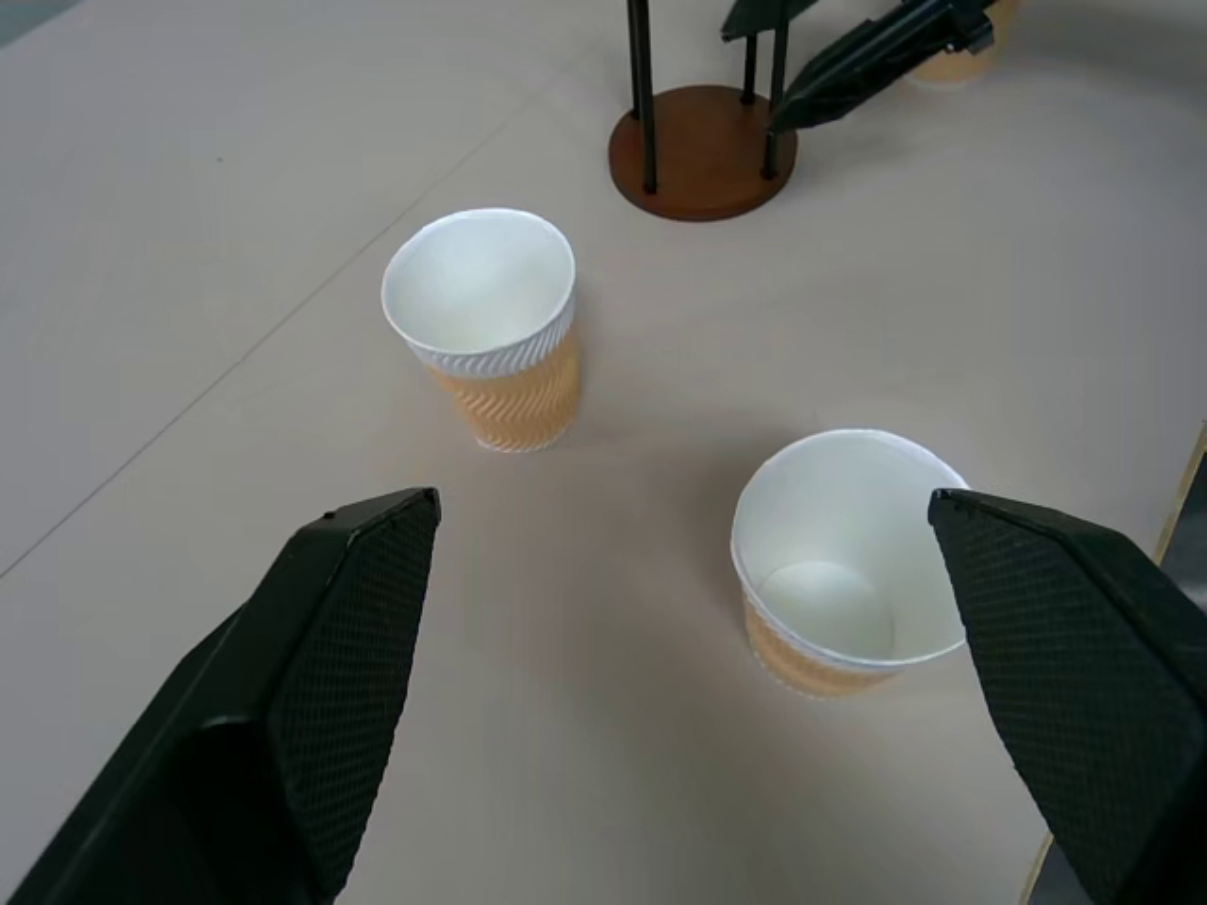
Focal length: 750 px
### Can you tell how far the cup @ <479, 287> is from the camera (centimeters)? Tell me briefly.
About 31.2 cm from the camera.

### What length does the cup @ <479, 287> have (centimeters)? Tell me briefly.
Roughly 9.6 cm at its longest.

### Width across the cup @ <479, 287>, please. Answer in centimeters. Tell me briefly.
I'd put it at 6.5 cm.

